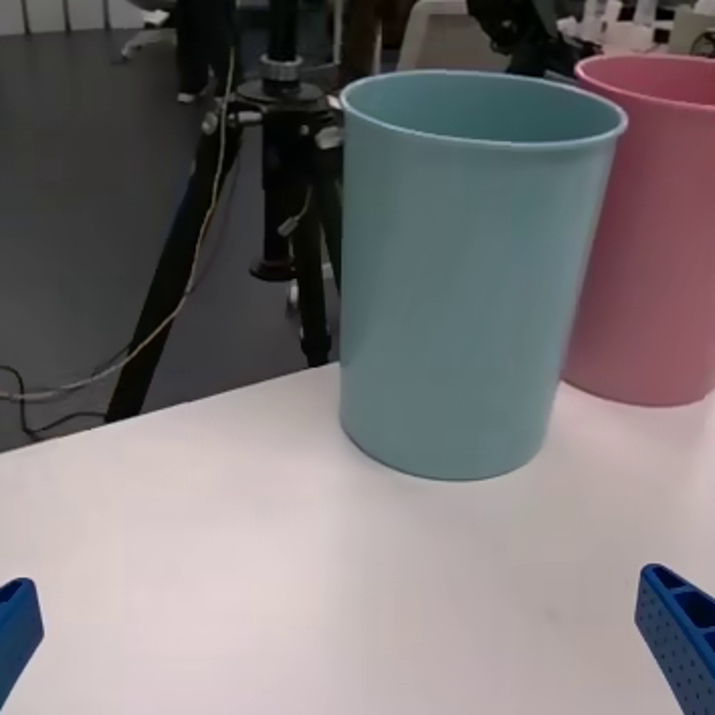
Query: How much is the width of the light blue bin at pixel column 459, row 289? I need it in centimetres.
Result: about 14.2 centimetres
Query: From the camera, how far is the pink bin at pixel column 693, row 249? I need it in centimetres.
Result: about 52.5 centimetres
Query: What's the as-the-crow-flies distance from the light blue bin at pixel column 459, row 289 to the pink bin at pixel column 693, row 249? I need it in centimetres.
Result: about 19.3 centimetres
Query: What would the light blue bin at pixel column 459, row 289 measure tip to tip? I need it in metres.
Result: about 0.268 metres
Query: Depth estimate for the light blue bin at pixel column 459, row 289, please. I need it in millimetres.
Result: about 439 millimetres
